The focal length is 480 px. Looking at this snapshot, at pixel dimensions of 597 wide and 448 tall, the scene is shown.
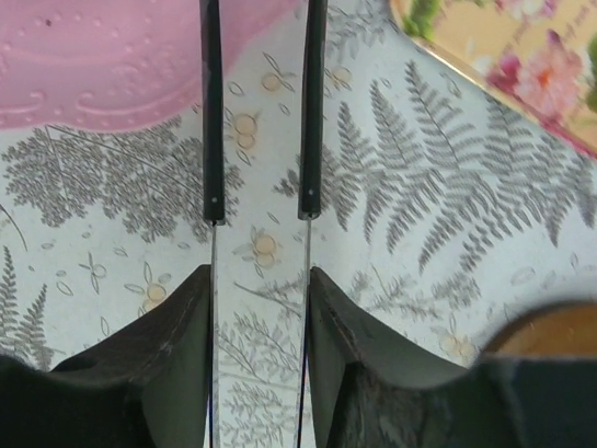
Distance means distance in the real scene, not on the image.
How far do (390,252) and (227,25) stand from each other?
0.438 feet

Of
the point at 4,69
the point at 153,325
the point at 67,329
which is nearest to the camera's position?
the point at 153,325

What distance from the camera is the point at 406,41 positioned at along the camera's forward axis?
229 mm

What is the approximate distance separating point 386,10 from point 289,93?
0.060m

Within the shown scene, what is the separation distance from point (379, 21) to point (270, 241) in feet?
0.388

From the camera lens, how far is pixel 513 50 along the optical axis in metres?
0.228

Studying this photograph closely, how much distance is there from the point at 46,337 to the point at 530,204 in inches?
10.03

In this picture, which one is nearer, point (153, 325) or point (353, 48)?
point (153, 325)

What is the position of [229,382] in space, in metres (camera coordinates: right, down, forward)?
(-0.036, 0.082, 0.244)

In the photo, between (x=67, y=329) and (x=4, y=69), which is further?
(x=67, y=329)

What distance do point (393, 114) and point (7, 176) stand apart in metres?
0.196

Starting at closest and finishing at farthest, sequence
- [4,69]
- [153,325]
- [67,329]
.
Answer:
[153,325] → [4,69] → [67,329]

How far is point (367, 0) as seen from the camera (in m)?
0.227

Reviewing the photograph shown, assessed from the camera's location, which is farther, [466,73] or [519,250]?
[519,250]

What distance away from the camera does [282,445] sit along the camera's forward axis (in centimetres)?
24.9

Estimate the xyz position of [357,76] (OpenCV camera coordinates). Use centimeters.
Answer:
(2.8, -7.1, 23.0)

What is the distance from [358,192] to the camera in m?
0.236

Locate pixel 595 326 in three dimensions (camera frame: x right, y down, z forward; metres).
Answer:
(0.142, 0.049, 0.237)

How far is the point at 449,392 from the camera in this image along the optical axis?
1.58 inches

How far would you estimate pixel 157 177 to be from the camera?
0.232 meters

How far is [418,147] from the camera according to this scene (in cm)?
23.5

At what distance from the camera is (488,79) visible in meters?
0.228
